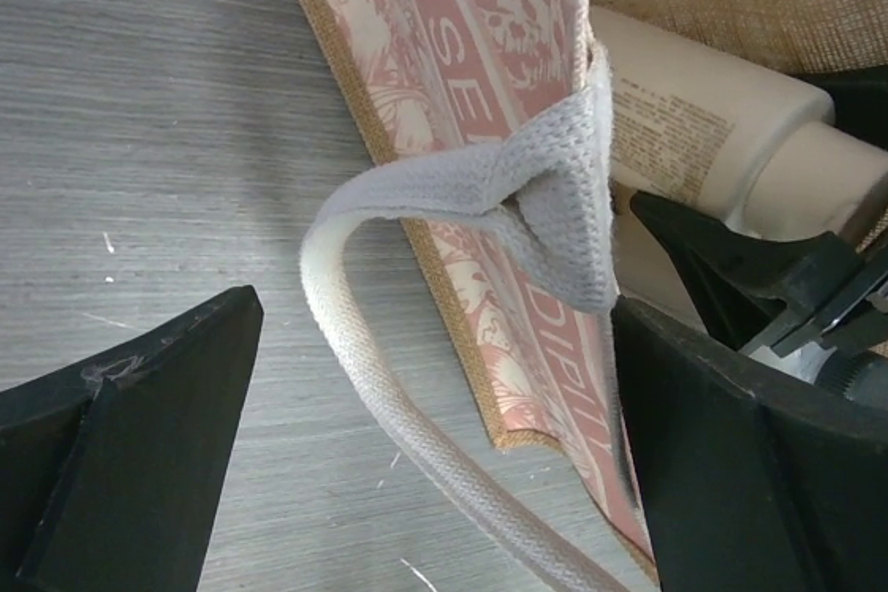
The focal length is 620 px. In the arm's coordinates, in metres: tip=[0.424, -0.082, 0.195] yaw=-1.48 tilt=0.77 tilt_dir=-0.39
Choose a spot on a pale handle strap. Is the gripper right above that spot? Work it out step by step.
Pale handle strap: pixel (527, 166)
Spot straight below the gripper: (287, 193)
Error right in the picture ≈ 0.001 m
Error up in the picture ≈ 0.036 m
Picture right, in the arm's axes = (cos(yaw), sin(yaw)) = (cos(-1.48), sin(-1.48)) = (0.091, -0.996)
Picture up, in the arm's axes = (-sin(yaw), cos(yaw)) = (0.996, 0.091)
Move = error right × picture right + error up × picture up = 0.001 × (0.091, -0.996) + 0.036 × (0.996, 0.091) = (0.036, 0.002) m
New position = tip + move = (0.424, -0.082) + (0.036, 0.002) = (0.460, -0.080) m
Length of the move = √(0.036² + 0.002²) = 0.036 m
Lined up (within 0.02 m)? 0.036 ≥ 0.02, so no
